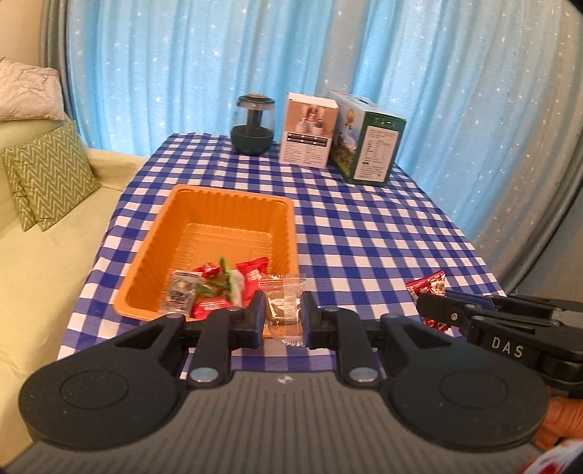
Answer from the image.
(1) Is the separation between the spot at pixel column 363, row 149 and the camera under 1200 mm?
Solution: Yes
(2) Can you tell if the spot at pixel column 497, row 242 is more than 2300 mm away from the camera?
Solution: No
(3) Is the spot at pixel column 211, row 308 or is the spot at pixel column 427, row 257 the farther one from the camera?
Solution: spot at pixel column 427, row 257
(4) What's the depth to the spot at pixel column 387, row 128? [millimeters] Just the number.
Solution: 617
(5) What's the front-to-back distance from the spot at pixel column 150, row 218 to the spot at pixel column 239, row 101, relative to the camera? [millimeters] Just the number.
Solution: 211
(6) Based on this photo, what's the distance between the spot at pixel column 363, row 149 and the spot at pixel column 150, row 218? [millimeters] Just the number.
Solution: 520
